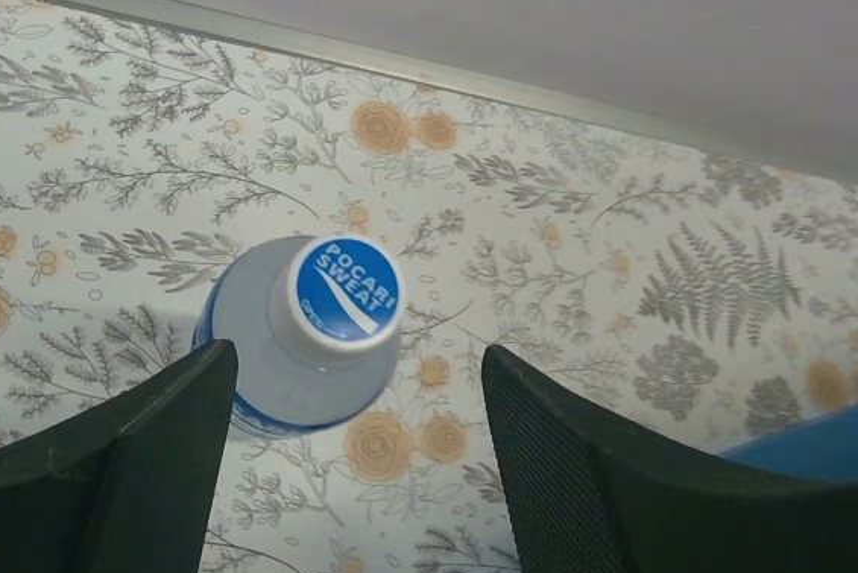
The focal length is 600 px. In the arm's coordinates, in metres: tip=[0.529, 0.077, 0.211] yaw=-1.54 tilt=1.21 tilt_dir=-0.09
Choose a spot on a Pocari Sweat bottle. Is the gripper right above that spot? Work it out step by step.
Pocari Sweat bottle: at (309, 307)
Spot straight below the gripper: (354, 354)
Gap right in the image ≈ -0.015 m
Gap up in the image ≈ 0.006 m
Image right, in the arm's axes = (cos(yaw), sin(yaw)) = (cos(-1.54), sin(-1.54)) = (0.031, -1.000)
Image up, in the arm's axes = (-sin(yaw), cos(yaw)) = (1.000, 0.031)
Move = gap right · image right + gap up · image up = -0.015 · (0.031, -1.000) + 0.006 · (1.000, 0.031) = (0.006, 0.015) m
Goal = tip + move = (0.529, 0.077) + (0.006, 0.015) = (0.535, 0.092) m
Distance to move = √(0.006² + 0.015²) = 0.016 m
Lined up (within 0.02 m)? 0.016 < 0.02, so yes
